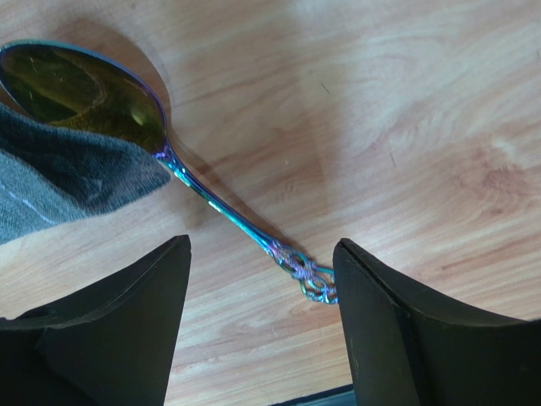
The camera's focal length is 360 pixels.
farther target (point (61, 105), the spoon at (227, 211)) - The spoon at (227, 211).
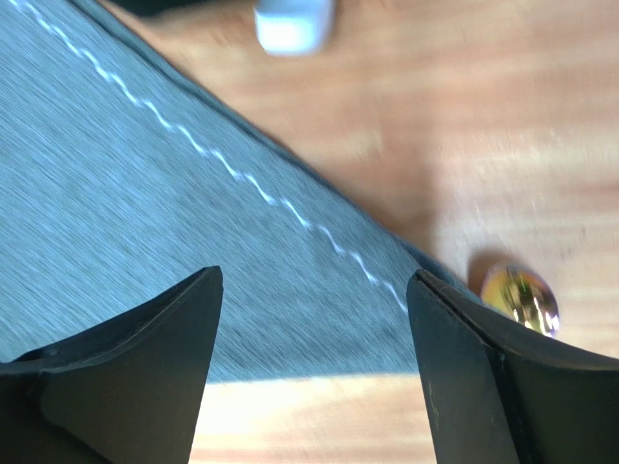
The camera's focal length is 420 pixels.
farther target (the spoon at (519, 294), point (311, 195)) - Point (311, 195).
